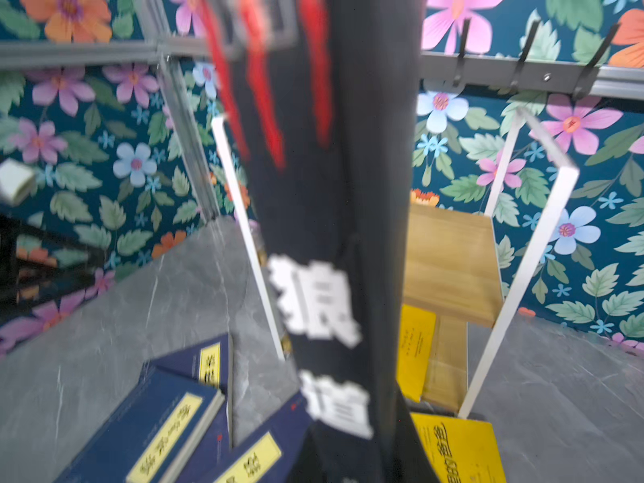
How much larger is the depth of pixel (x=175, y=159) than that of pixel (x=512, y=342)? Answer in a sentence.
Pixel (x=175, y=159) is farther from the camera than pixel (x=512, y=342) by 0.297 metres.

How much larger is the depth of pixel (x=590, y=297) than that of pixel (x=490, y=440)? Answer in a sentence.
Pixel (x=590, y=297) is farther from the camera than pixel (x=490, y=440) by 0.108 metres.

Where along the depth axis is pixel (x=112, y=272), counting from the camera? Answer in a sentence.
The distance between the lens and pixel (x=112, y=272) is 0.702 metres.

What is the depth value of pixel (x=432, y=228)? Answer in a sentence.
Measured from the camera, pixel (x=432, y=228) is 0.375 metres away.

Give the 3D distance separating pixel (x=590, y=297) and pixel (x=175, y=159). Answer in a sentence.
The distance of pixel (x=590, y=297) from pixel (x=175, y=159) is about 0.963 metres.

Estimate, in the real 3D scene, the distance from pixel (x=432, y=228) to pixel (x=512, y=342). Answer in a sentence.
distance from pixel (x=432, y=228) to pixel (x=512, y=342) is roughly 0.276 metres

